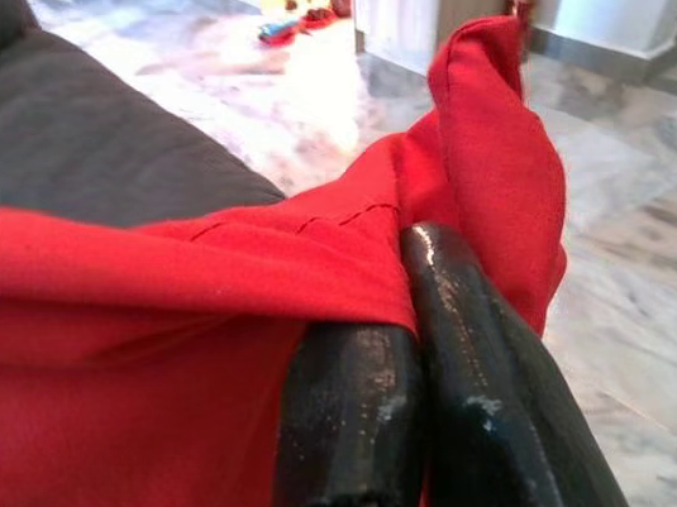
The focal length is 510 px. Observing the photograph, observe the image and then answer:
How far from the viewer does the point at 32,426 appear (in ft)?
0.277

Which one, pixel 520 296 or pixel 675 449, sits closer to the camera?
pixel 520 296

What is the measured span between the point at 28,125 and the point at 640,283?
3.536 feet

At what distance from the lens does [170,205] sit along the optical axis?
0.405m

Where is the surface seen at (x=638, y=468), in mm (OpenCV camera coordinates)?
(463, 333, 773)

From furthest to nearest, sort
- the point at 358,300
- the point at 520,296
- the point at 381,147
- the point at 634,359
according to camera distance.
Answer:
1. the point at 634,359
2. the point at 381,147
3. the point at 520,296
4. the point at 358,300

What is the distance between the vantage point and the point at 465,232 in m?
0.103

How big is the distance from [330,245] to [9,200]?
20.20 inches

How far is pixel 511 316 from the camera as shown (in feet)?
0.210

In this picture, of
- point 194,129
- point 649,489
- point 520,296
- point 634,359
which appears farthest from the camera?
point 634,359

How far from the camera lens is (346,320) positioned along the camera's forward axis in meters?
0.062

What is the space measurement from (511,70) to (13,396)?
12.3 cm

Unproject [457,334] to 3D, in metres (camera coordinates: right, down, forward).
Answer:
(0.014, 0.010, 0.059)

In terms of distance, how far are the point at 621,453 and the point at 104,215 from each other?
0.822 m

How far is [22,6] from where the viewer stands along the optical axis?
0.722 metres

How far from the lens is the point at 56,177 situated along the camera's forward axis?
1.516 ft

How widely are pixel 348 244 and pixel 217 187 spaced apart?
0.369m

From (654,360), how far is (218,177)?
850 mm

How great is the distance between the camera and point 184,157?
1.504ft

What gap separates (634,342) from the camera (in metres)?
0.924

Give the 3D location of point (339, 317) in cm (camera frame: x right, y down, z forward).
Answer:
(0.0, 0.8, 6.1)

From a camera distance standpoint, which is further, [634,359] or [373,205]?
[634,359]

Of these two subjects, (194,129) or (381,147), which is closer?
(381,147)
